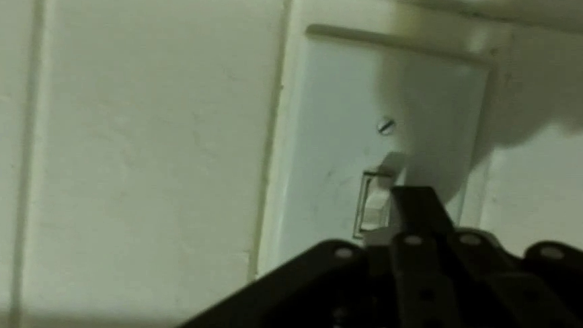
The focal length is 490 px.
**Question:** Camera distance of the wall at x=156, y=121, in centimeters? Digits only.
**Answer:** 17.9

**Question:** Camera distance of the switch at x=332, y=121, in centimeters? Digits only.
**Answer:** 17.7

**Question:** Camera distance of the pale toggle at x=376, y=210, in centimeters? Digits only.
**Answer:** 18.2

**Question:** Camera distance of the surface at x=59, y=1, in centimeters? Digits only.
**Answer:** 17.2

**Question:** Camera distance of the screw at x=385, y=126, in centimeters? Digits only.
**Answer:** 17.8

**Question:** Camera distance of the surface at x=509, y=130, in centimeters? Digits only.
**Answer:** 18.3

